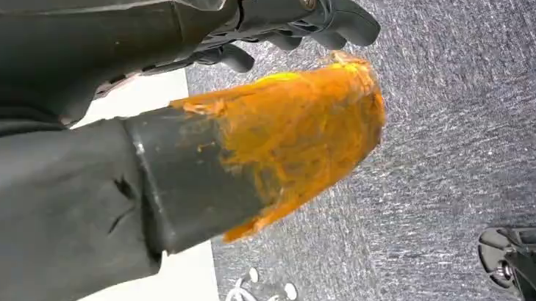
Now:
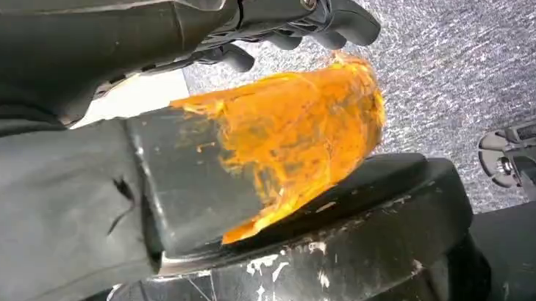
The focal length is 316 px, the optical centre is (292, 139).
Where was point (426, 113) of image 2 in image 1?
[427, 193]
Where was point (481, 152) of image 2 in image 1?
[480, 246]
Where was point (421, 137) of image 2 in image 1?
[421, 216]
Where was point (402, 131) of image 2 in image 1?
[402, 206]
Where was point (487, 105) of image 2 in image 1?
[491, 199]
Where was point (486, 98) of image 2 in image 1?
[490, 192]
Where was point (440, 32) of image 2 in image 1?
[449, 118]
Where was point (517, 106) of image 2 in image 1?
[521, 206]
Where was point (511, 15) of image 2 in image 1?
[521, 117]
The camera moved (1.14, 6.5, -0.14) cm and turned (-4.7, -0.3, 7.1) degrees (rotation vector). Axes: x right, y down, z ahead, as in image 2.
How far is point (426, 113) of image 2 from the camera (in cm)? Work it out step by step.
Match in image 1: (427, 193)
Lens distortion: small
Without the rotation = (427, 193) rotated by (4.7, 0.3, -7.1) degrees = (432, 150)
Shift in y = 150 - 113 = 37 px
Pixels from centre = 150 - 139 = 11 px
Depth = (focal length * move down - pixels from centre * move ahead) / shift = (316 * 6.5 - 11 * (-0.14)) / 37 = (2054 - (-1.54)) / 37 = 2055.54 / 37 = 55.6 cm
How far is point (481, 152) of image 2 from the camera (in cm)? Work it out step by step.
Match in image 1: (480, 246)
Lens distortion: small
Without the rotation = (480, 246) rotated by (4.7, 0.3, -7.1) degrees = (488, 195)
Shift in y = 195 - 152 = 43 px
Pixels from centre = 195 - 139 = 56 px
Depth = (focal length * move down - pixels from centre * move ahead) / shift = (316 * 6.5 - 56 * (-0.14)) / 43 = (2054 - (-7.84)) / 43 = 2061.84 / 43 = 47.9 cm
